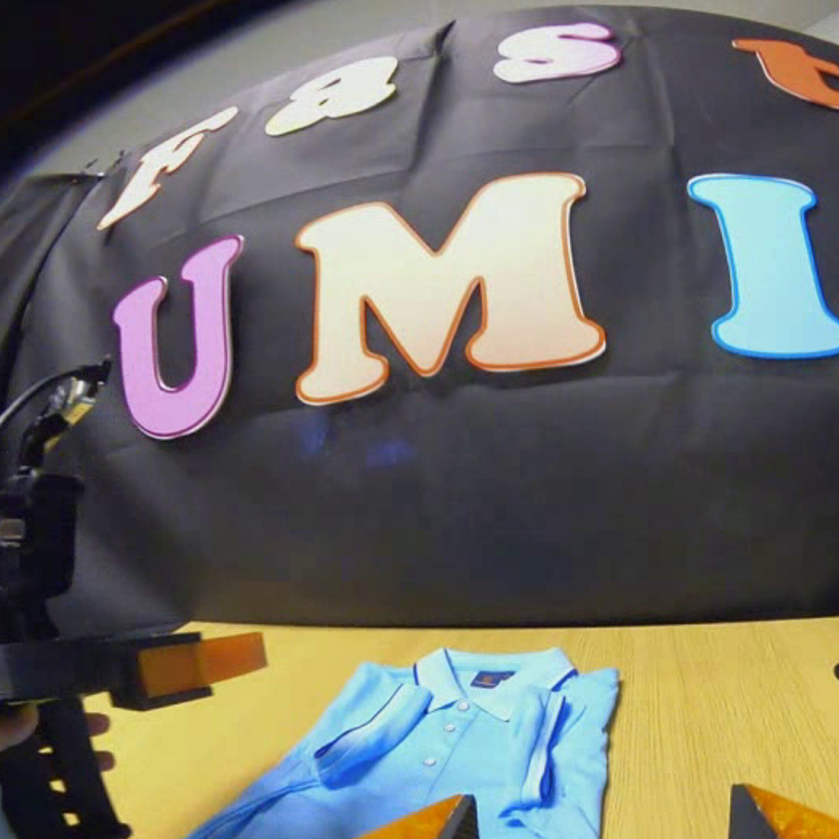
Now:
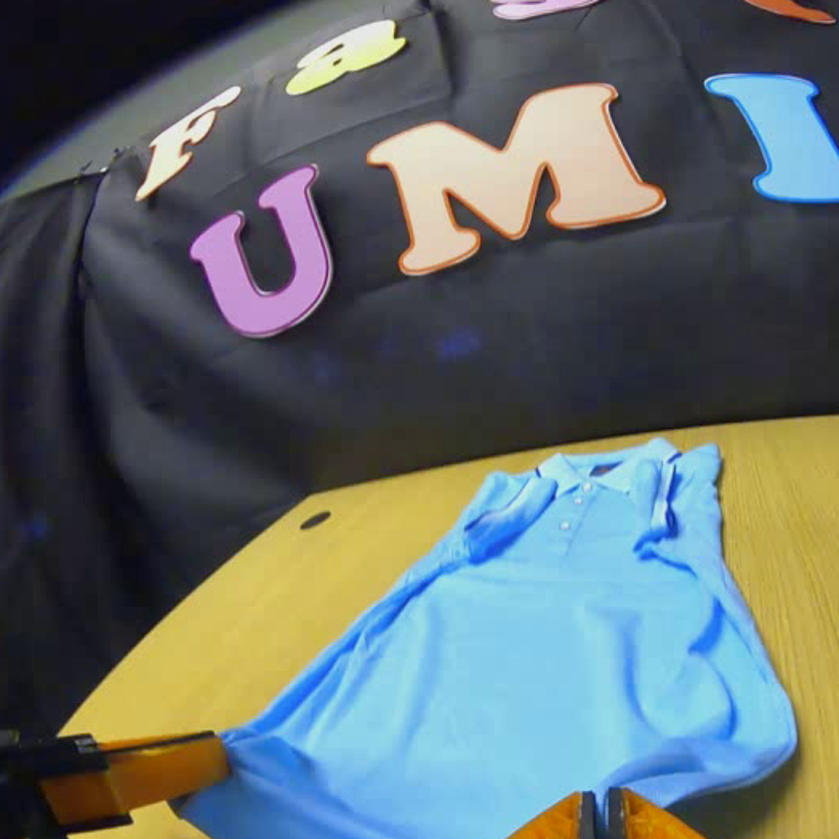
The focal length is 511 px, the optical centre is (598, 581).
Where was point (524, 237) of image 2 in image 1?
[436, 375]
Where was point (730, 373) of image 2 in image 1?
[644, 566]
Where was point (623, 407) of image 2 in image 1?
[525, 596]
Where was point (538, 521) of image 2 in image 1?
[402, 746]
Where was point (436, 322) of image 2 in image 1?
[328, 466]
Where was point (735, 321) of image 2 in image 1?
[659, 506]
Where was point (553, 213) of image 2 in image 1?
[473, 348]
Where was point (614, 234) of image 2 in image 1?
[538, 383]
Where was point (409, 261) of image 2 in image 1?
[307, 386]
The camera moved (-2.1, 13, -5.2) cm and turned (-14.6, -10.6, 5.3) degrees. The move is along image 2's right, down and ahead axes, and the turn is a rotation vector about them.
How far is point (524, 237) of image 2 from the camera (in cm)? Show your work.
In image 1: (436, 375)
Lens distortion: too large to triangulate
Depth ≈ 49.8 cm
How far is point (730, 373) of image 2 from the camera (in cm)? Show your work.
In image 1: (644, 566)
Lens distortion: too large to triangulate
Depth ≈ 60.3 cm
